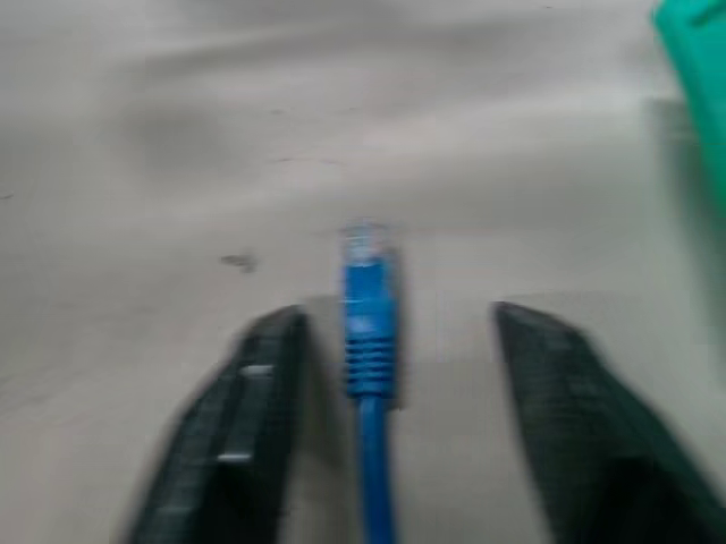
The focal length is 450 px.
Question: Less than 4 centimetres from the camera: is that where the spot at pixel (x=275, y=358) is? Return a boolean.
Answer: false

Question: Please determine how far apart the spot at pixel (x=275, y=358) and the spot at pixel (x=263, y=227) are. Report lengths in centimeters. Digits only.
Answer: 4.8

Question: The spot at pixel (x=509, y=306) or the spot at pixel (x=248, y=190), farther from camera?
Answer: spot at pixel (x=248, y=190)

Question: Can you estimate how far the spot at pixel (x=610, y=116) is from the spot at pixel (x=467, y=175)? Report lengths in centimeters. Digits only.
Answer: 5.1

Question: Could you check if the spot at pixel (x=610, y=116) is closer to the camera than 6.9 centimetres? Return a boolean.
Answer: false

